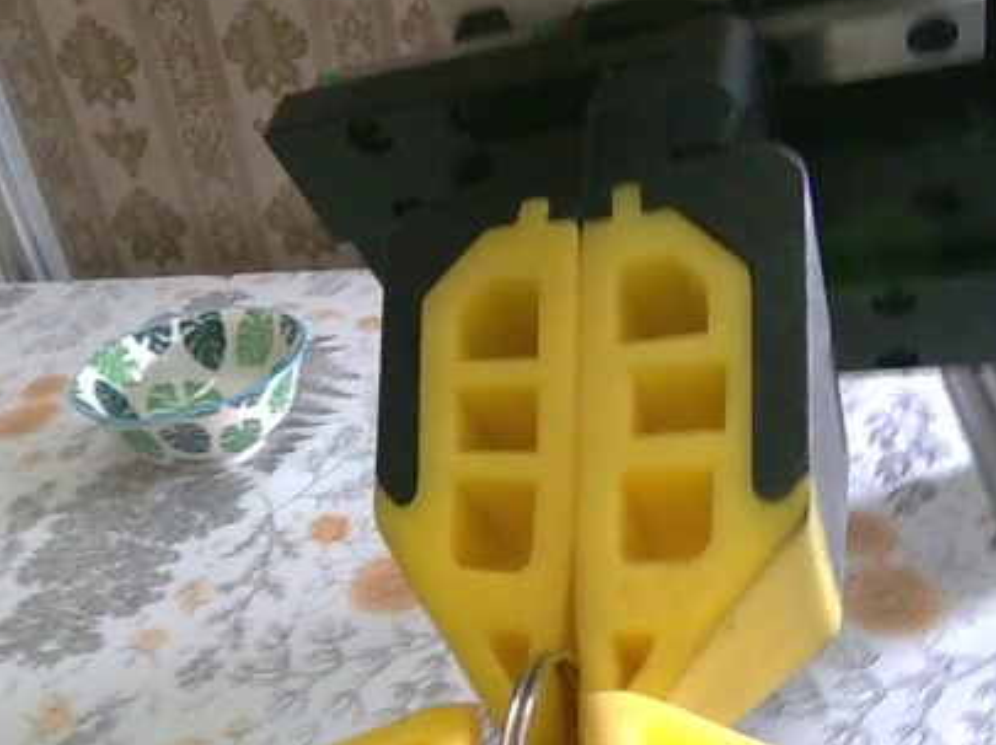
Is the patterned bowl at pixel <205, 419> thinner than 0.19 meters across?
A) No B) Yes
B)
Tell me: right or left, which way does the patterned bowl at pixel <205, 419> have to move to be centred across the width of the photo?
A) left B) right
B)
